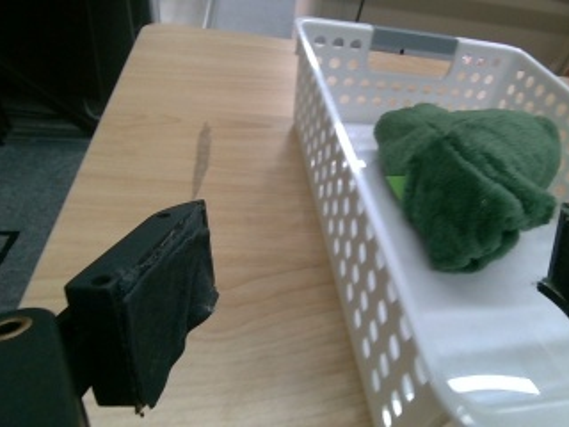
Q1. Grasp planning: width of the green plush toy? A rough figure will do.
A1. 10cm

